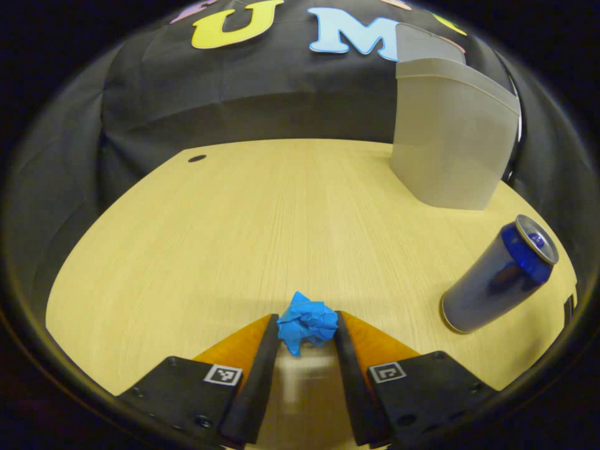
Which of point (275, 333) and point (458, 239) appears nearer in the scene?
point (275, 333)

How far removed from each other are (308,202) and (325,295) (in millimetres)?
170

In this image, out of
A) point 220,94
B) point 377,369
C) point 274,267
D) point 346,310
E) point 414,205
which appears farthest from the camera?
point 220,94

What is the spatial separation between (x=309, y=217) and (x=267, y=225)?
0.058m

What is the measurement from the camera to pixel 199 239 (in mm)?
238

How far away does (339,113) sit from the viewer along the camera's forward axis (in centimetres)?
56.9

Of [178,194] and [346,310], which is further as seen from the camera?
[178,194]

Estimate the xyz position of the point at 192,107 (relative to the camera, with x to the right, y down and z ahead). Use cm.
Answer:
(-38.3, -48.4, 52.1)

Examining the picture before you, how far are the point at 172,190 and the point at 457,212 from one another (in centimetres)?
56.8

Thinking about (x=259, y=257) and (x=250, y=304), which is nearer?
(x=250, y=304)

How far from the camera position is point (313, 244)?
0.230m

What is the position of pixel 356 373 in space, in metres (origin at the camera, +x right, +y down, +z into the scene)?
(0.025, 0.075, 0.063)

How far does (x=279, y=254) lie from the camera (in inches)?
8.57

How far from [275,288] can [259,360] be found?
10.5cm

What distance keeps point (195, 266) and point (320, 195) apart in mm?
220

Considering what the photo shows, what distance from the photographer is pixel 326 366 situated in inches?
4.54

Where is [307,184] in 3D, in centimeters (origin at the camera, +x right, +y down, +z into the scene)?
(1.3, -8.3, 35.0)

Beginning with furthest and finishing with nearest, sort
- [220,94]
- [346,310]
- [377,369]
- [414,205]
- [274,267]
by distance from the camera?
[220,94], [414,205], [274,267], [346,310], [377,369]

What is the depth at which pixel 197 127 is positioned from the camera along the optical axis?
58.5 cm

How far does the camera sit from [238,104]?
1.769 feet

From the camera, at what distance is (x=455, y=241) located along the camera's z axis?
0.733 feet

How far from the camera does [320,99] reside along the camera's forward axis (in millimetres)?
534

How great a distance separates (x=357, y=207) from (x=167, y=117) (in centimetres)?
77.3
